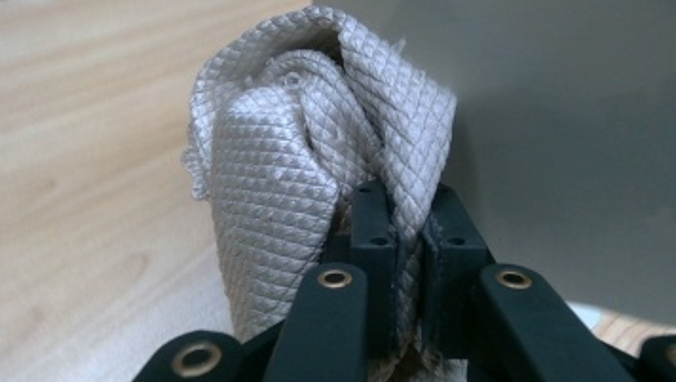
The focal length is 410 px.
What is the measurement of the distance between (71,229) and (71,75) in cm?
11.1

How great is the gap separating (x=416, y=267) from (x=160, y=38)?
264 millimetres

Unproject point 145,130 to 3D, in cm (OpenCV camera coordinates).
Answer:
(-10.6, -3.4, 23.3)

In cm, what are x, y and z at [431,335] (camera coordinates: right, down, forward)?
(1.9, 2.9, 8.2)

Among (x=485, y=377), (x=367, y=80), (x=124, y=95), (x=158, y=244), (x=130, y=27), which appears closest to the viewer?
(x=485, y=377)

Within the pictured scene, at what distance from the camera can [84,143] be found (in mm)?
224

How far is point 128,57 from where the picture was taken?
26.7 cm

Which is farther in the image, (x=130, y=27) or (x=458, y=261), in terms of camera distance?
(x=130, y=27)

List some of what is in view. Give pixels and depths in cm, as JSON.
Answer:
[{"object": "grey woven cloth", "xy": [289, 133], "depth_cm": 10.2}]

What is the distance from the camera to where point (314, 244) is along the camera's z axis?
97mm

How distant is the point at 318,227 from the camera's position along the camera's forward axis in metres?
0.097

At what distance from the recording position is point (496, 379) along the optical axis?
0.068 meters

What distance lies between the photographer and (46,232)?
192 millimetres

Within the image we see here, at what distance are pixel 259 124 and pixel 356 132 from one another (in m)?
0.025

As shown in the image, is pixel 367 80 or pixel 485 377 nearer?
pixel 485 377

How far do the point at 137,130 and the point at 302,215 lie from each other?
0.173 m

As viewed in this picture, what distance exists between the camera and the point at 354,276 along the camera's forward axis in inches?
2.82

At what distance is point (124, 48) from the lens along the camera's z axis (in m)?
0.273
